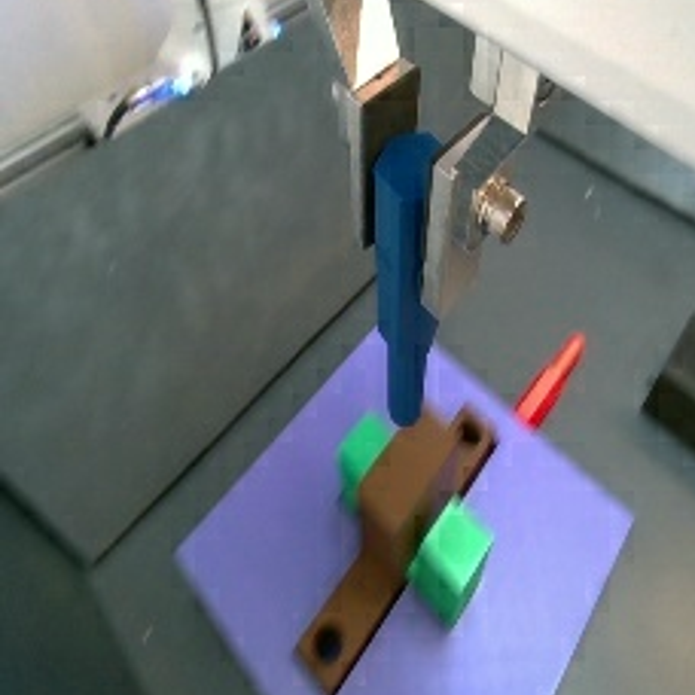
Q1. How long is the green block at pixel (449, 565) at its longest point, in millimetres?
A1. 57

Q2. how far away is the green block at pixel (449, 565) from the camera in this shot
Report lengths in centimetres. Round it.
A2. 27

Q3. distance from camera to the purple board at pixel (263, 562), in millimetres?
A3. 327

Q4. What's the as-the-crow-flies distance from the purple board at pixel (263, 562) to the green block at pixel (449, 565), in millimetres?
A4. 134

